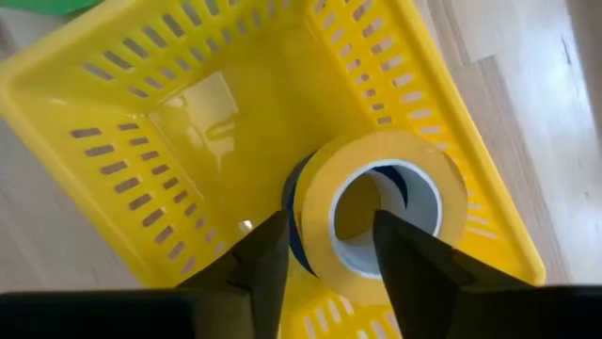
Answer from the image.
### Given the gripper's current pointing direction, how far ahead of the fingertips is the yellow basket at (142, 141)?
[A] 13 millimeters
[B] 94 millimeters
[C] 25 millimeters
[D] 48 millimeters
[C]

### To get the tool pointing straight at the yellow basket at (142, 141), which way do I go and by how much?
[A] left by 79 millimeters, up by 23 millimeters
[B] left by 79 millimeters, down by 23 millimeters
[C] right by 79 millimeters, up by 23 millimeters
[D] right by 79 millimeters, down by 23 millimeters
[A]

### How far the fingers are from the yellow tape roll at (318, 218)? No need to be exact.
12 millimeters

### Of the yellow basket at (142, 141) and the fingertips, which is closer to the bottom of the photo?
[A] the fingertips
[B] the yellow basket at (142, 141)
[A]

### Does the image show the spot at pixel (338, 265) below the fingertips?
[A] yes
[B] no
[A]

